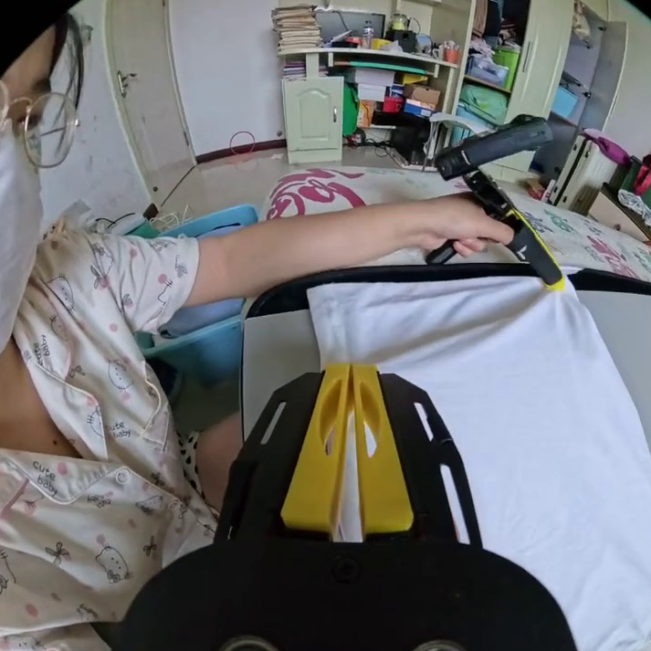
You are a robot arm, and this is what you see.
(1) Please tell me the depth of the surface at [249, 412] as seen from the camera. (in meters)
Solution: 0.193 meters
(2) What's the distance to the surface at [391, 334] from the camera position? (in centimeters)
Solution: 22.4 centimeters
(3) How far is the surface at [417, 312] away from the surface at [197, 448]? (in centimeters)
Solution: 43.1 centimeters
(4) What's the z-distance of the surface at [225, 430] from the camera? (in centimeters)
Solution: 40.6 centimeters
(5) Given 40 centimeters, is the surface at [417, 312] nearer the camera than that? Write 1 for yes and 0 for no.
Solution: 1
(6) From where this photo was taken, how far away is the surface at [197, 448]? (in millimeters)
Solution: 402 millimeters
